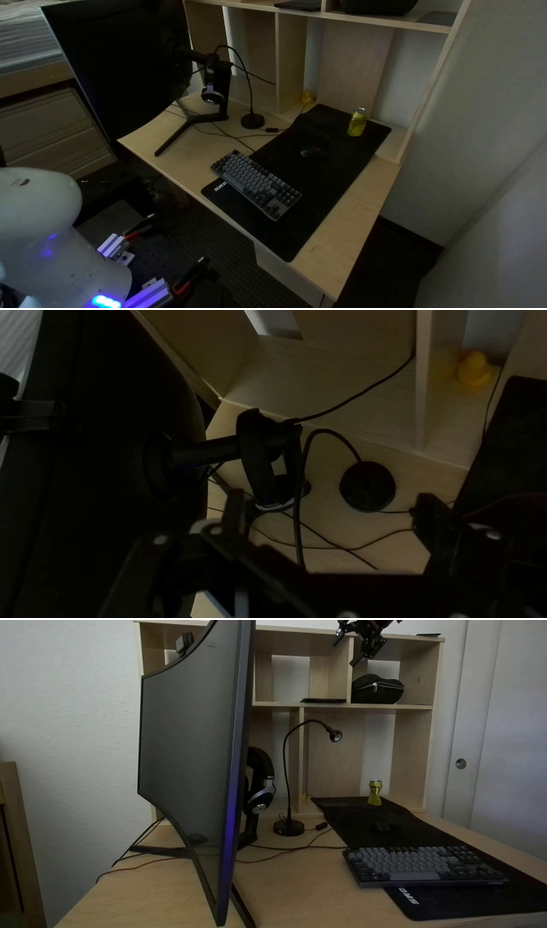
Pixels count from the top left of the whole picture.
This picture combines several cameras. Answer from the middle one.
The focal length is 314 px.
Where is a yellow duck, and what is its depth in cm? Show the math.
Position in the image: (474, 370)
Edges: (463, 361), (489, 380)
Apparent size = √((489 - 463)² + (380 - 361)²) = 32 px
Actual size ≈ 7.1 cm
Distance from the camera = focal length × actual size / apparent size = 314 × 7.1 / 32 = 69.7 cm
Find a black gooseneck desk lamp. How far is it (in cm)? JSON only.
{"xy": [368, 487], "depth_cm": 71.6}
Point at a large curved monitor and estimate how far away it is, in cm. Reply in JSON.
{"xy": [106, 417], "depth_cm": 46.6}
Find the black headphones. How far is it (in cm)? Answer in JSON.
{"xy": [258, 469], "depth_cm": 53.0}
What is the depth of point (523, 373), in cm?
67.5
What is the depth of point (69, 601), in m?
0.383
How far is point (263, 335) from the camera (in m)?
1.052
